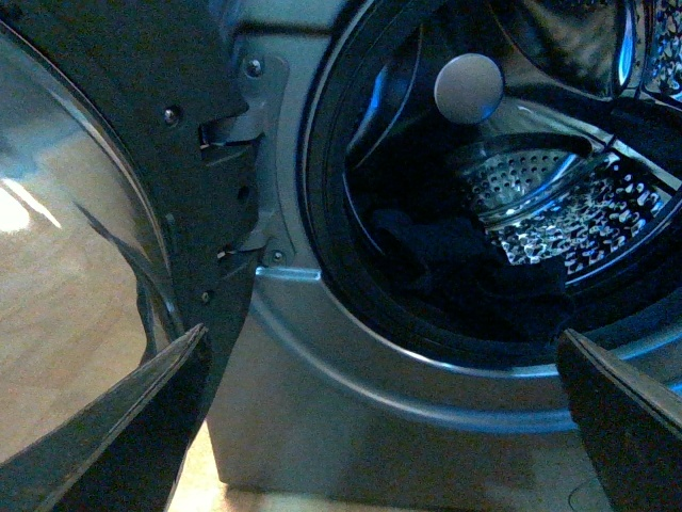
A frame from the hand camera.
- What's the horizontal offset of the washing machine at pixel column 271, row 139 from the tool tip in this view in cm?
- 5.8 cm left
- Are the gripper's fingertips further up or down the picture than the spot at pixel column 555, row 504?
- up
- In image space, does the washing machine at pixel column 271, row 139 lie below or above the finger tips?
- above
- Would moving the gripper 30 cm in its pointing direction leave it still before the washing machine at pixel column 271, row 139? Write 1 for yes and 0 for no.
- 0
